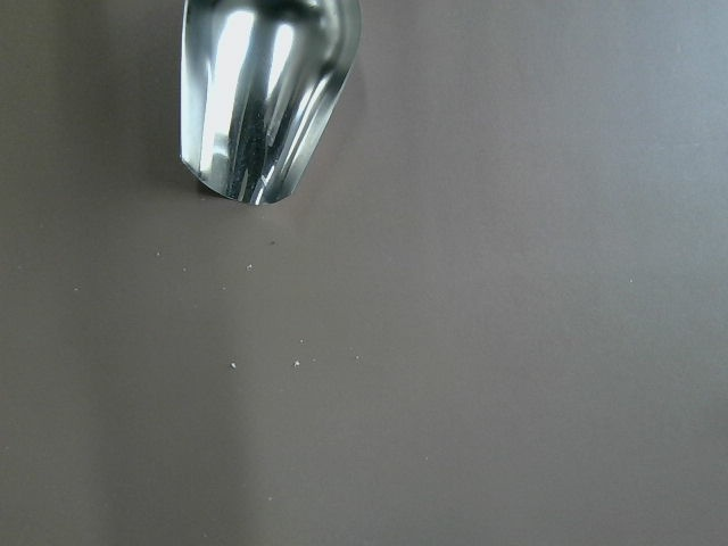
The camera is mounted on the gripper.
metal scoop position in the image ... (266, 91)
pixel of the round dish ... Can't see any round dish.
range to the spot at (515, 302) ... 34 cm.
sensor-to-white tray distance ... Not visible.
